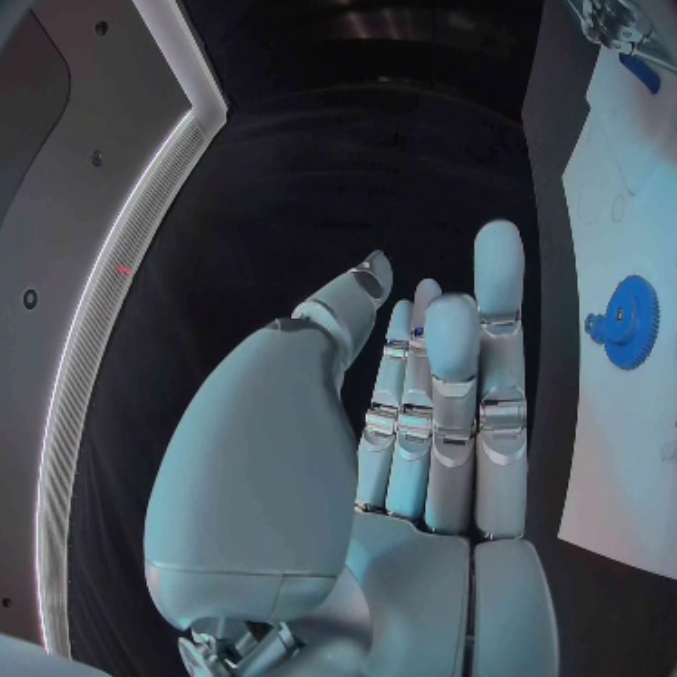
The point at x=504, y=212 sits 666 millimetres from the camera.
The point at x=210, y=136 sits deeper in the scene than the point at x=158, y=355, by 419 millimetres.
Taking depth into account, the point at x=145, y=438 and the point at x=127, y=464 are 144 millimetres apart.
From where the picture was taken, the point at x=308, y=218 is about 816 millimetres away.
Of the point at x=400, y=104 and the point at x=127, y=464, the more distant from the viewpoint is the point at x=400, y=104.
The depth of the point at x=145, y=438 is 714 millimetres.
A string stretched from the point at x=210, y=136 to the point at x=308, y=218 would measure 1027 millimetres.
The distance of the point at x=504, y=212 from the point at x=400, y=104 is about 617 millimetres.
